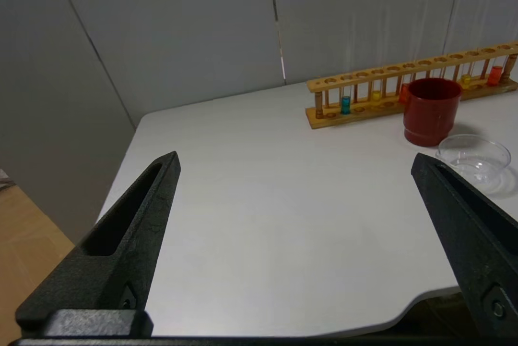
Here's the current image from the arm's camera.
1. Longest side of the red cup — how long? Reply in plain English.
11.4 centimeters, roughly.
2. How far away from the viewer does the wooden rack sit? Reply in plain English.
The depth is 60.5 centimeters.
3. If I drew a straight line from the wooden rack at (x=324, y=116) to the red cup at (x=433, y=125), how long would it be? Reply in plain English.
About 19.8 centimeters, straight-line.
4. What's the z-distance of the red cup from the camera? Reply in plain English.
About 47.9 centimeters from the camera.
